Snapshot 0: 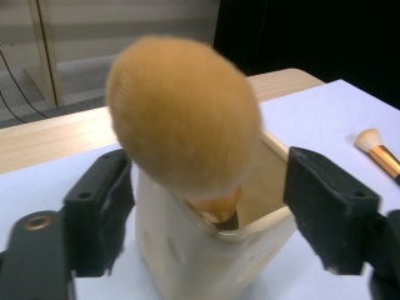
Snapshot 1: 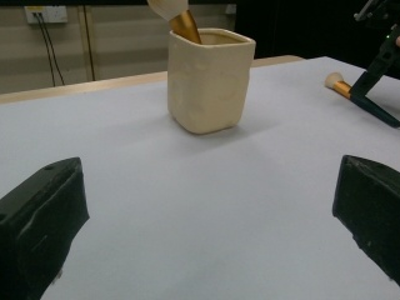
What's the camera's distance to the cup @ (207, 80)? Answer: 29.3 centimeters
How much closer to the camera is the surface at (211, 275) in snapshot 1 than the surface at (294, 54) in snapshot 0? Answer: 100.7 centimeters
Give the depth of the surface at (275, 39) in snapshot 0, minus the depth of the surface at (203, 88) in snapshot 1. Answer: 97.0 centimeters
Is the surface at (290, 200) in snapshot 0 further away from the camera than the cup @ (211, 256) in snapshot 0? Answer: no
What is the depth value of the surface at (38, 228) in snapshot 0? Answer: 6.3 centimeters
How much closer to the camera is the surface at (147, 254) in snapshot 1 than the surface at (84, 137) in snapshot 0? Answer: 12.2 centimeters
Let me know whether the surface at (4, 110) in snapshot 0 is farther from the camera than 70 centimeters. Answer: yes
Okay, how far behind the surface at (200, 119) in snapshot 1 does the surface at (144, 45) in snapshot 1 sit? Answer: 122.7 centimeters
